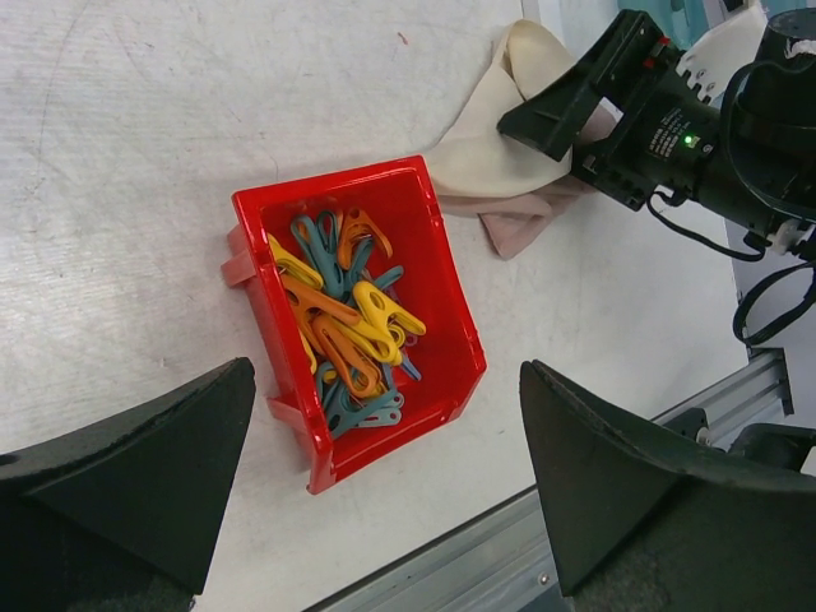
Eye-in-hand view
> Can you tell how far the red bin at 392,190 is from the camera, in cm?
about 31.5cm
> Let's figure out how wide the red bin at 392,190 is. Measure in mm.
about 129mm
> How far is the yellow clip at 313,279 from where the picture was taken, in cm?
about 31.9cm
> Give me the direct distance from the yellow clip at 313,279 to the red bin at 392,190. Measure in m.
about 0.075m
